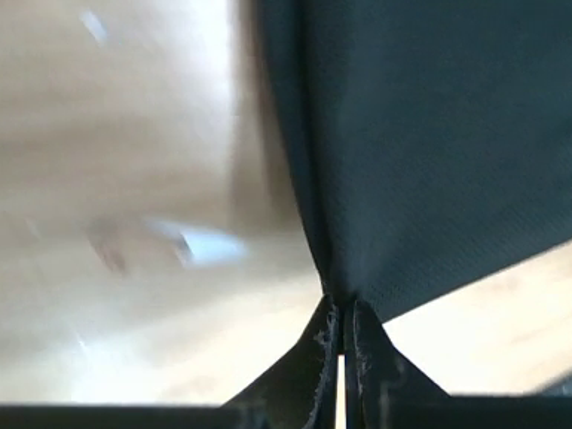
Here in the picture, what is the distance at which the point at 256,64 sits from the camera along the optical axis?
13.3cm

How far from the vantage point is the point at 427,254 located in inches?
6.90

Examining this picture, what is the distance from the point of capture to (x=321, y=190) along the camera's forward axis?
0.152 meters

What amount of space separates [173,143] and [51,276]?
0.131 feet

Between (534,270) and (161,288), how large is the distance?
15.5 centimetres

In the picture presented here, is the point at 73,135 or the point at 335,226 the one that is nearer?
the point at 73,135

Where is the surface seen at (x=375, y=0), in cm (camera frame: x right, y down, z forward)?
(2.1, -5.0, 13.6)

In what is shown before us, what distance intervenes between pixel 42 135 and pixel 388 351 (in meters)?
0.078

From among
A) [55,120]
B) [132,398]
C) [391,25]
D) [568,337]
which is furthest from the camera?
[568,337]

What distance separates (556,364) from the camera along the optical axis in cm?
28.3

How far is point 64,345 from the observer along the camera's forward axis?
14.4 centimetres

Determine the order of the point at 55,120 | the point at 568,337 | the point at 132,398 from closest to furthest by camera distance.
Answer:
the point at 55,120 → the point at 132,398 → the point at 568,337

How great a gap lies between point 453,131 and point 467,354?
0.112 meters

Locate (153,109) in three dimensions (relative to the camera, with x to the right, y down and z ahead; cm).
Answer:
(-2.7, -2.2, 12.7)

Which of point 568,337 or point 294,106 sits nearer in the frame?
point 294,106

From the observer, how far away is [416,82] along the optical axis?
0.500 feet

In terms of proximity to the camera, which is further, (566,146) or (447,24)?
(566,146)

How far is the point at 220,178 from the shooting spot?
0.467 feet

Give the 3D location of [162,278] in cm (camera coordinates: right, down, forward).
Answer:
(-3.0, 1.6, 14.8)

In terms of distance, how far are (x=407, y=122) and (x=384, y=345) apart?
0.072 metres

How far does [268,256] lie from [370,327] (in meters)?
0.049

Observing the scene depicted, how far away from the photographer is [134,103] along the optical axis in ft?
0.409

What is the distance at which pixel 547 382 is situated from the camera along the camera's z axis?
0.290 m
